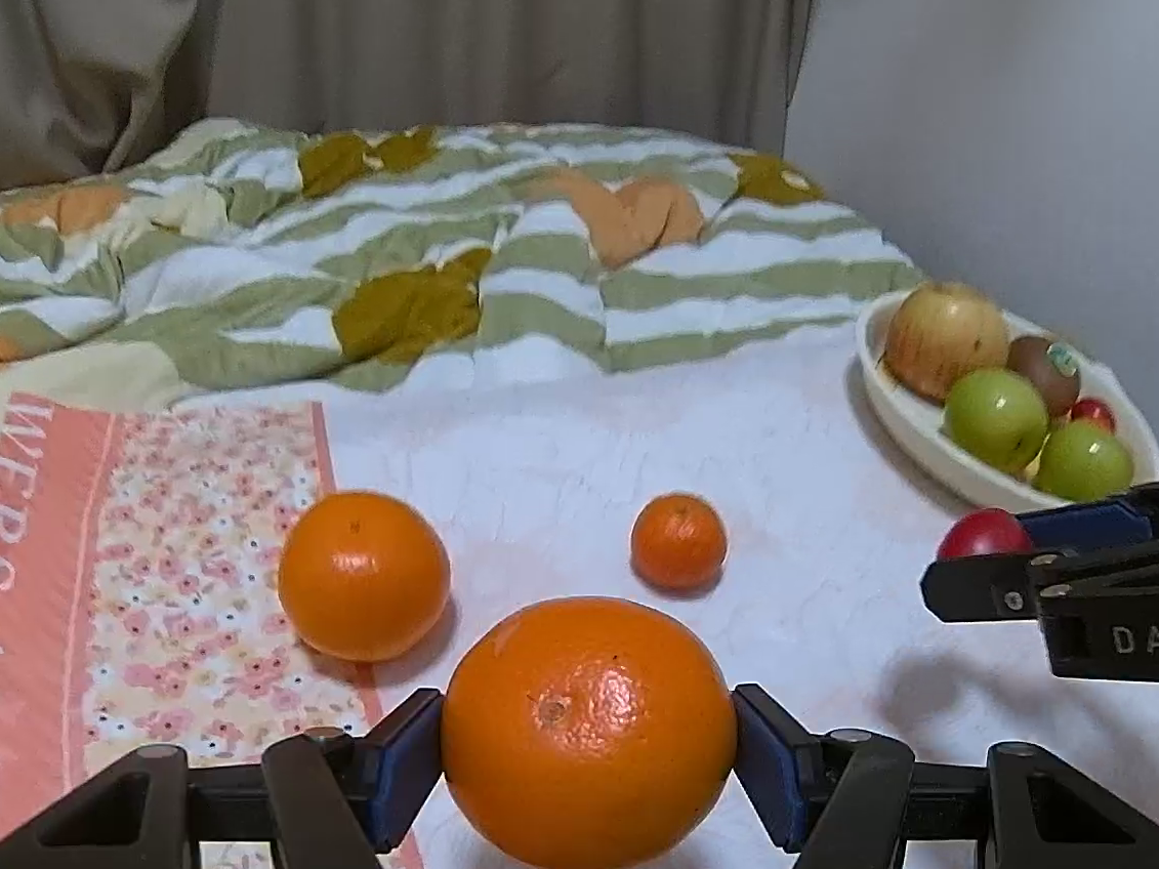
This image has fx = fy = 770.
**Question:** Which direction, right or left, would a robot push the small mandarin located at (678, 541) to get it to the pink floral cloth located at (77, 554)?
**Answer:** left

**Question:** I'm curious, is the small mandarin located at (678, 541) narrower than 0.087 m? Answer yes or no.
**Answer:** yes

